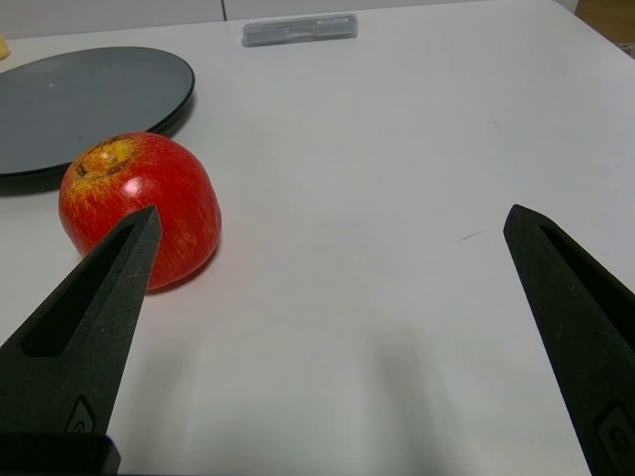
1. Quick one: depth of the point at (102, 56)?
45.7 centimetres from the camera.
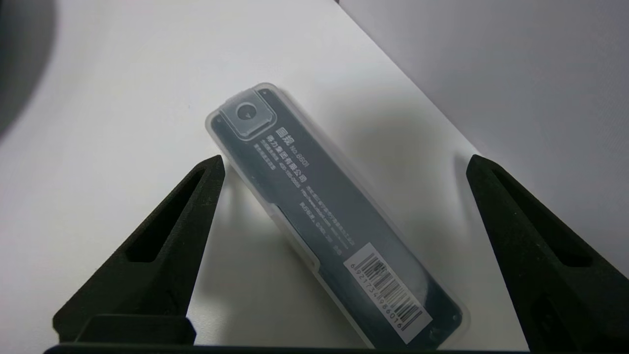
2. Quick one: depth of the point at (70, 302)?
6.6 centimetres from the camera.
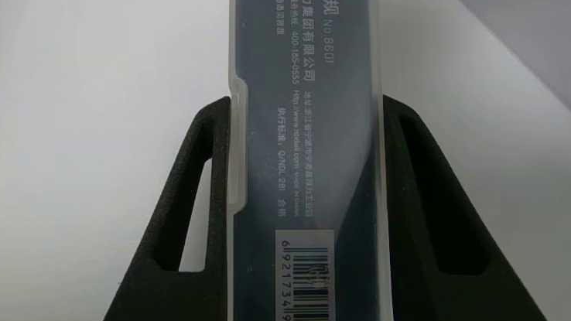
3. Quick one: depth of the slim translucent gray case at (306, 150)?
12.1 centimetres from the camera.
